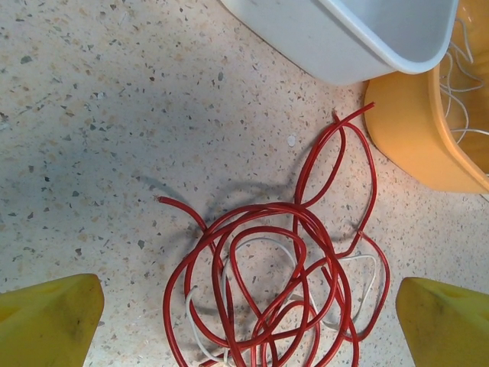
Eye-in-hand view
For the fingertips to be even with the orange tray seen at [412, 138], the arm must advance 0.134 meters.
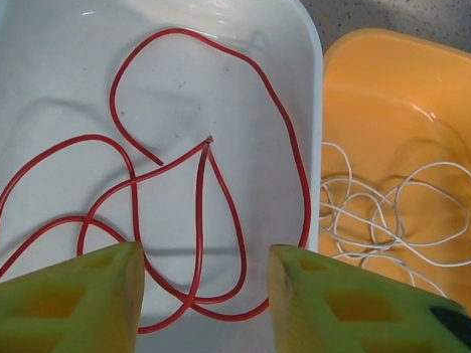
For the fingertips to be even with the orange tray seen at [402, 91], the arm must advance 0.201 meters.
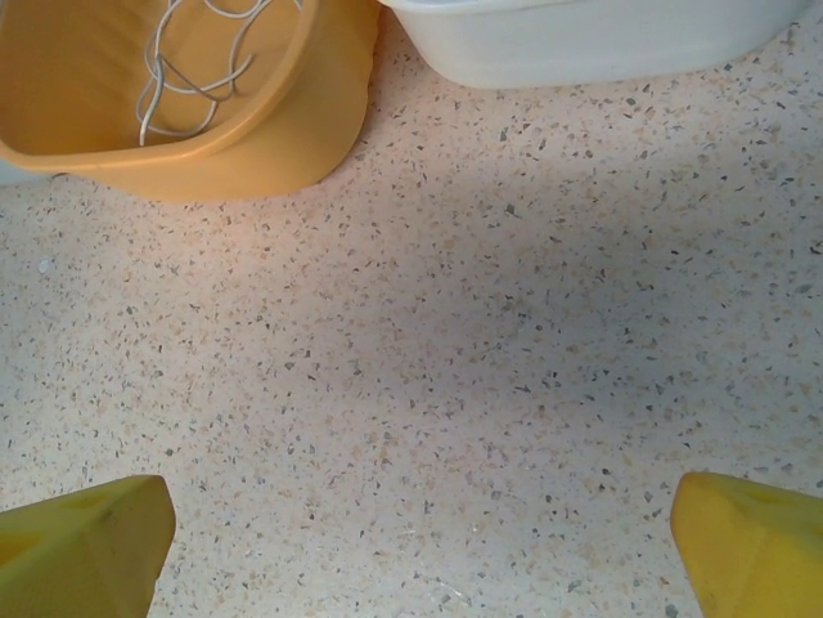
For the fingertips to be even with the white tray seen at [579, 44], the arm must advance 0.113 meters.
